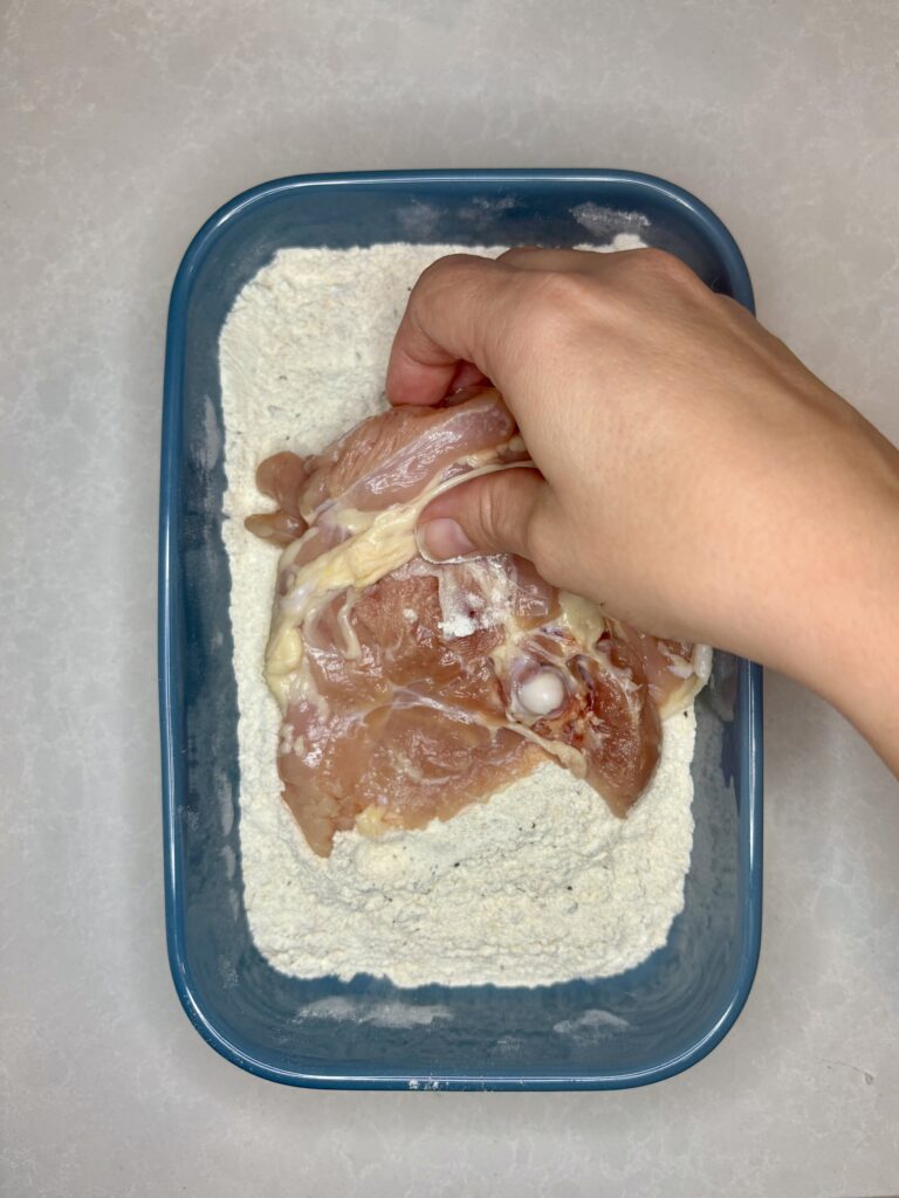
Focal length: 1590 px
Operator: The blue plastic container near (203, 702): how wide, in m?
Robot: 0.168 meters.
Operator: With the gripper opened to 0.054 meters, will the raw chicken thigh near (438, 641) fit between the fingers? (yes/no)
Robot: No.
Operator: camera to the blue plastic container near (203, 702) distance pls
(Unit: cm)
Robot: 45.1 centimeters.
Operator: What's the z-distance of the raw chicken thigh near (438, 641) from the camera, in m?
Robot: 0.452 meters.
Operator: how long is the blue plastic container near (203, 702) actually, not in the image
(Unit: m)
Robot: 0.258 meters.
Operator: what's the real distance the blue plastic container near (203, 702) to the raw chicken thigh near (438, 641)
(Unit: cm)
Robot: 6.9 centimeters.
